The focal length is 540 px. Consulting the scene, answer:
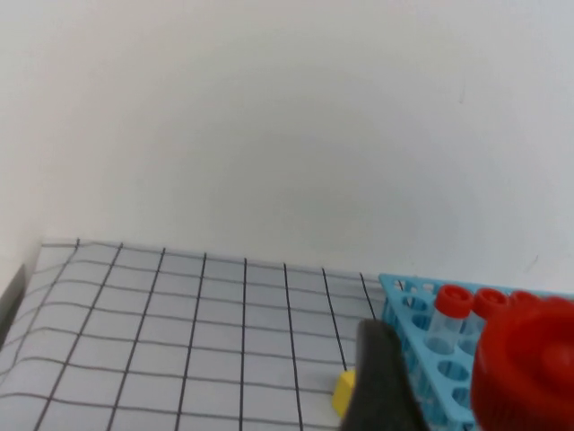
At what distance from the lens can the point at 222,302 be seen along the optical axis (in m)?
0.611

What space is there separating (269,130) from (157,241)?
0.205 meters

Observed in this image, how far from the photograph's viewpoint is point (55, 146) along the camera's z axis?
2.052ft

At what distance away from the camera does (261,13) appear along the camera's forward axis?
568 millimetres

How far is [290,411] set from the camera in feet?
1.552

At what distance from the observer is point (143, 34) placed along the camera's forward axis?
0.573 meters

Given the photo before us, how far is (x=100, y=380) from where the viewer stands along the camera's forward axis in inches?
18.33

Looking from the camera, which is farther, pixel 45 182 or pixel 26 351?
pixel 45 182

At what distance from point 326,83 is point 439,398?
0.343 metres

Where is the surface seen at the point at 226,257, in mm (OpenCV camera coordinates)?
(-79, 45, 705)

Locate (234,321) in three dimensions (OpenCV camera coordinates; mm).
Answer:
(-57, 105, 582)

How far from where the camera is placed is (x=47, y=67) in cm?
58.6

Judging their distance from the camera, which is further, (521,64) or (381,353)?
(521,64)

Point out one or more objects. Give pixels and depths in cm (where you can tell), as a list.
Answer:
- big blurred red cap [525, 367]
- white wall [269, 118]: 61.8 cm

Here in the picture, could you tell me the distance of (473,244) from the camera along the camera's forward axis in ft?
2.314

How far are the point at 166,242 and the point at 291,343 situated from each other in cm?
22.6

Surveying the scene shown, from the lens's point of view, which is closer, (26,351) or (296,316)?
(26,351)

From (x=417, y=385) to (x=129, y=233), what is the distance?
1.263ft
